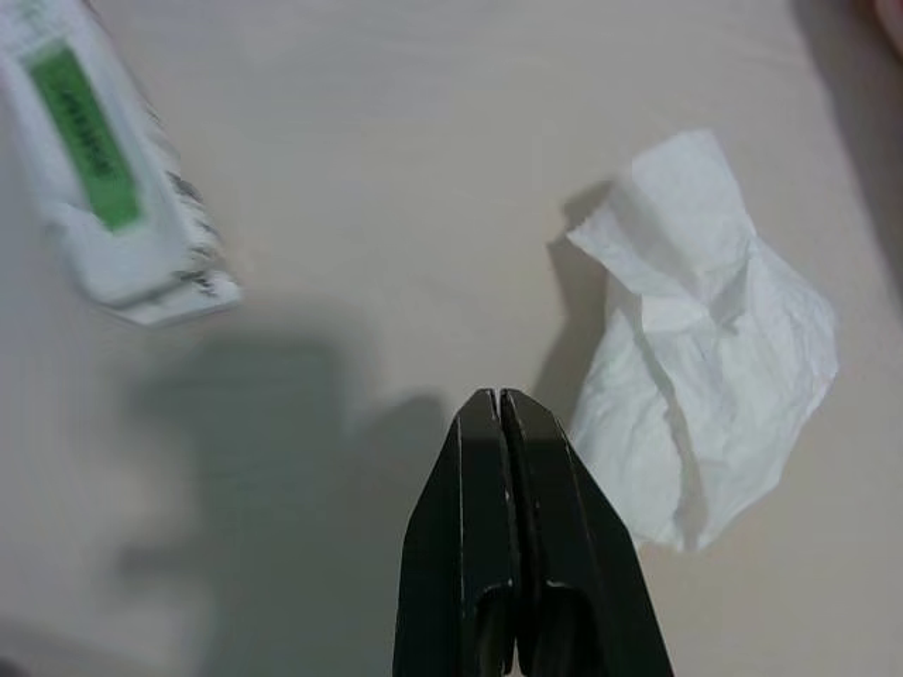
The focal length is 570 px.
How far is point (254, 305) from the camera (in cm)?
18.0
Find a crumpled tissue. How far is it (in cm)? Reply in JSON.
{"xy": [706, 382], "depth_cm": 13.9}
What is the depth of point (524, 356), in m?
0.176
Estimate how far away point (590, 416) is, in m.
0.137
